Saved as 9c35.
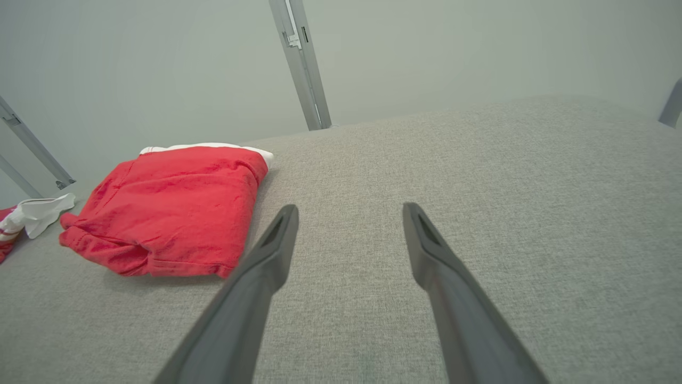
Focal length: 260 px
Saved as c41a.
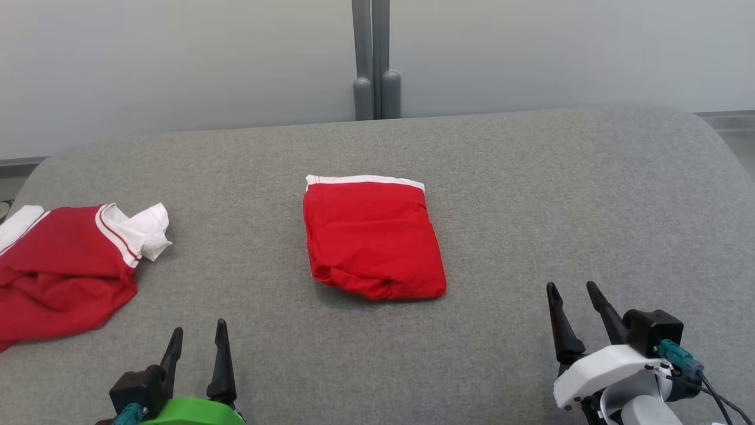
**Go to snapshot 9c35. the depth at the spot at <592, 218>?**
0.199 meters.

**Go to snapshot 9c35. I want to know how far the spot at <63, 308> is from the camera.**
0.239 meters.

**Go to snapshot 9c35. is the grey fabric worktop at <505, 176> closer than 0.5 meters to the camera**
Yes.

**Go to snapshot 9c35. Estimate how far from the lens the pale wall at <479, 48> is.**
0.632 meters.

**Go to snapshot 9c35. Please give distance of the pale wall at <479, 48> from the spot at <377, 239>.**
0.644 meters.

